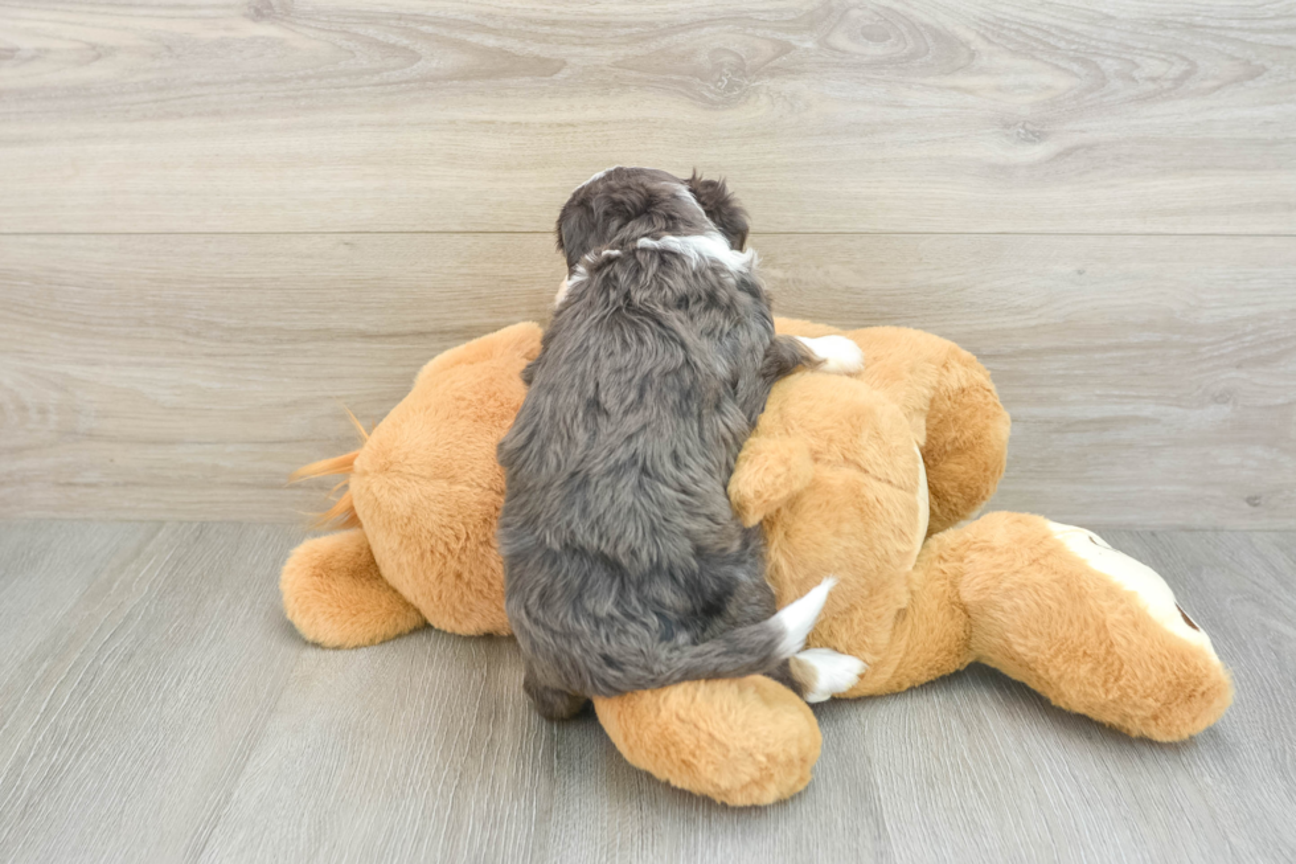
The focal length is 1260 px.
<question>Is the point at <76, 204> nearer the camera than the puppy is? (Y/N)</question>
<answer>N</answer>
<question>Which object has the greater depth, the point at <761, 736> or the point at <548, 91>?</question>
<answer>point at <548, 91></answer>
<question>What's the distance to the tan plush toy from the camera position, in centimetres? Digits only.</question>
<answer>65.8</answer>
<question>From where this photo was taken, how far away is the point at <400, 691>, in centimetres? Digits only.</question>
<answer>73.3</answer>
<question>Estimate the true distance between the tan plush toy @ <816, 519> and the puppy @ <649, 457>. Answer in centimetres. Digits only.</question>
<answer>9.8</answer>
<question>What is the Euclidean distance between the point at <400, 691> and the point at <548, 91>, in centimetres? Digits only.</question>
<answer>38.1</answer>
